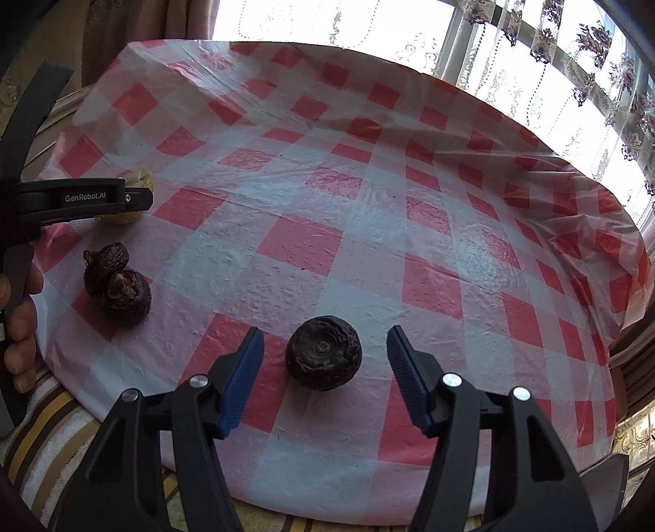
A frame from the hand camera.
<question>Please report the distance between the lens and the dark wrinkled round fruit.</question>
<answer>4.6 inches</answer>
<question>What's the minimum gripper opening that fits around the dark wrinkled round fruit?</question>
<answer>1.5 inches</answer>
